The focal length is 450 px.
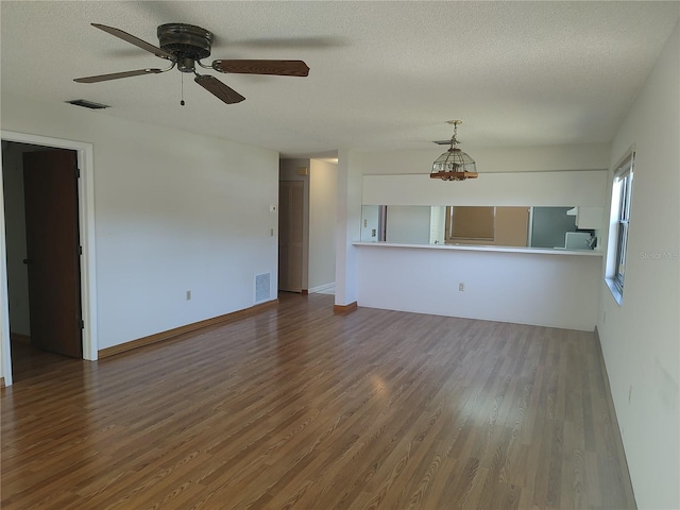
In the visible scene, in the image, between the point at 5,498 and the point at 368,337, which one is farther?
the point at 368,337

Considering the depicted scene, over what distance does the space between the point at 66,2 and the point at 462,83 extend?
2.31m

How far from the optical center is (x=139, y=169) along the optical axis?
183 inches

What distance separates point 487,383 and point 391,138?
3.00m

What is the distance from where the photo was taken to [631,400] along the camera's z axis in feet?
8.34

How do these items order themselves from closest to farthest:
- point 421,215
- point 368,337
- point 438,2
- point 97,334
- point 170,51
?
point 438,2 → point 170,51 → point 97,334 → point 368,337 → point 421,215

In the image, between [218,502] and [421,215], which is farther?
[421,215]

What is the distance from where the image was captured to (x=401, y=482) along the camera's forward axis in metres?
2.40

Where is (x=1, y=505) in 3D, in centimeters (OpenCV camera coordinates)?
(-164, 122, 218)

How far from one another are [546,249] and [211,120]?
430 cm

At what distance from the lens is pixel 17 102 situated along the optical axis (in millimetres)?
3586

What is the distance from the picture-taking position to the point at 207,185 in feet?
18.1

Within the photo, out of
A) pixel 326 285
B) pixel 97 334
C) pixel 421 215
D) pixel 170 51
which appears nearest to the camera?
pixel 170 51

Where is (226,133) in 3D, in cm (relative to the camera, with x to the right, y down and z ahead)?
(-132, -142, 521)

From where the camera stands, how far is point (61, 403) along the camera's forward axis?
3.34 m

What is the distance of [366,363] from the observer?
4.31m

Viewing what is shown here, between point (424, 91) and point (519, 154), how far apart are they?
310 centimetres

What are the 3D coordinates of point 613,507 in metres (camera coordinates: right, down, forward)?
(1.35, 1.25, 2.22)

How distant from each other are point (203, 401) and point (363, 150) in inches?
168

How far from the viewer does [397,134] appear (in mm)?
5066

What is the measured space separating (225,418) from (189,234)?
2.78 meters

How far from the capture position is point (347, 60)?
2.62 metres

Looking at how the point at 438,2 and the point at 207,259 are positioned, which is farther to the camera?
the point at 207,259
